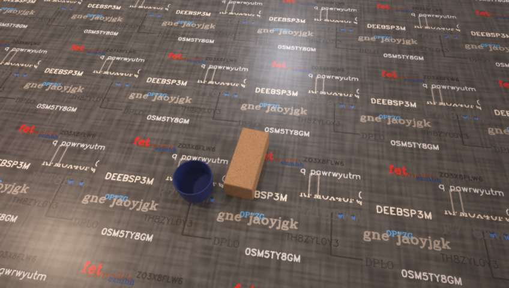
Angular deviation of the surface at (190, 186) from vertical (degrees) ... 90
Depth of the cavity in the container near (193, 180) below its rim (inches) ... 1
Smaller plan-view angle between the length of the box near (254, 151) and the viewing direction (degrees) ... 17
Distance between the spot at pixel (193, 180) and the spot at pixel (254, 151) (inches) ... 3
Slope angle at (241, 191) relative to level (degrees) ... 90
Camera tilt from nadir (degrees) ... 34
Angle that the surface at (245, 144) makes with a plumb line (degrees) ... 90
